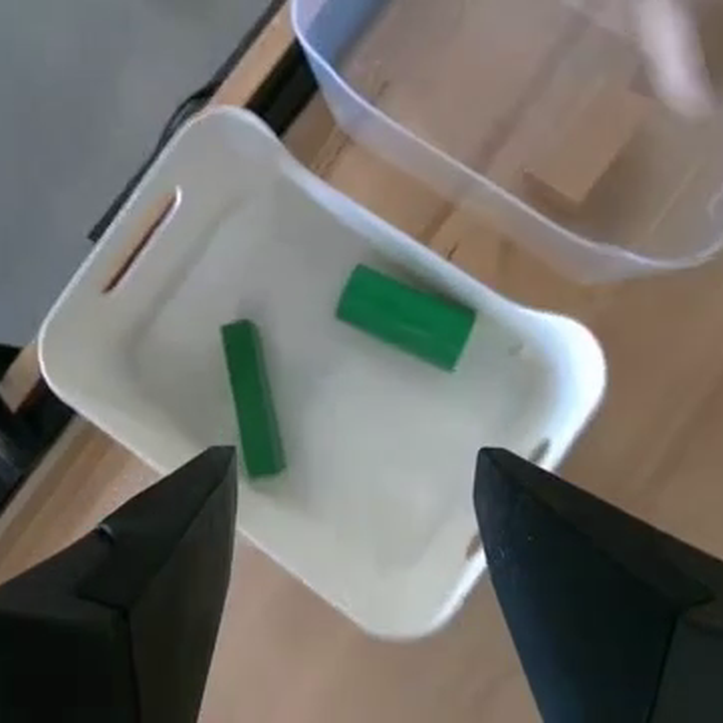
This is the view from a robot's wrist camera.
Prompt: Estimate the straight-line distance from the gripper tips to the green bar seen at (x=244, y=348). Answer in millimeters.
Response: 206 millimeters

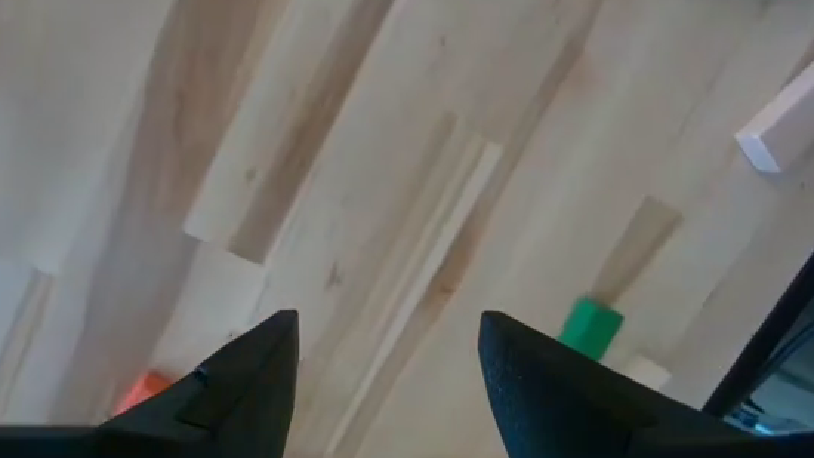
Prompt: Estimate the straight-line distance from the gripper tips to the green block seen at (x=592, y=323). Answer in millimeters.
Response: 221 millimeters

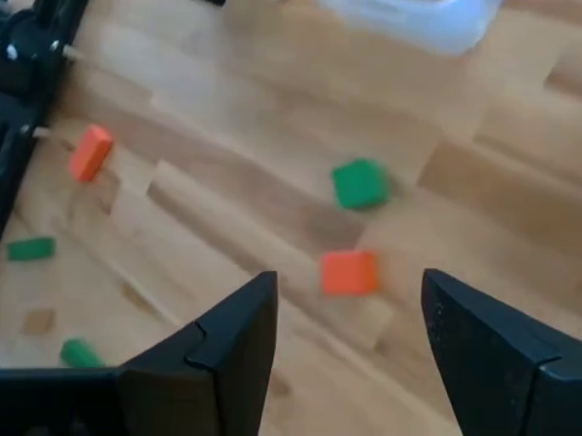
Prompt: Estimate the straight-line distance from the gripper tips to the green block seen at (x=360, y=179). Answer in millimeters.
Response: 174 millimeters

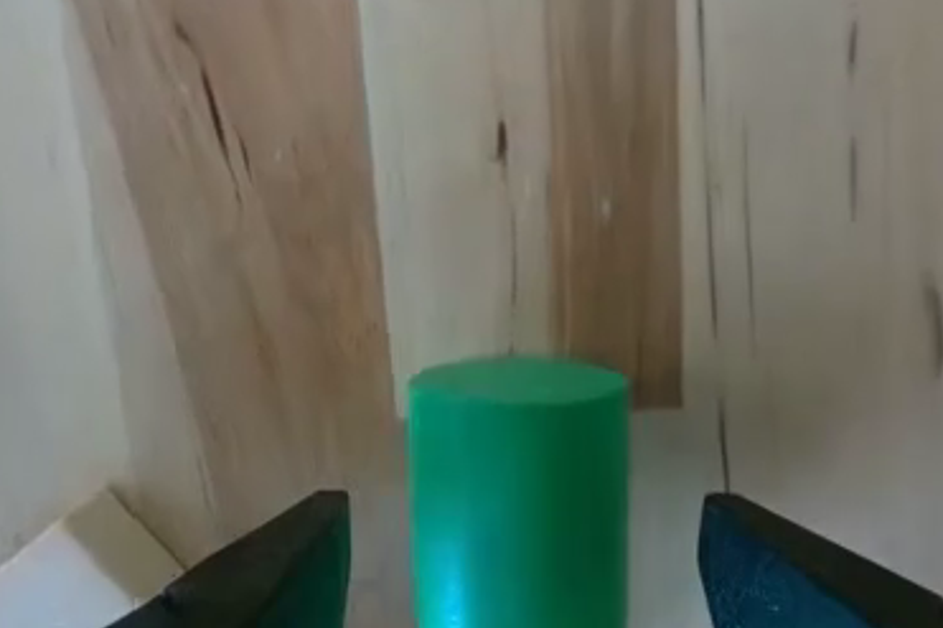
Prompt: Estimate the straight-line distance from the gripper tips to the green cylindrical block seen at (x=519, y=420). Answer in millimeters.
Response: 19 millimeters

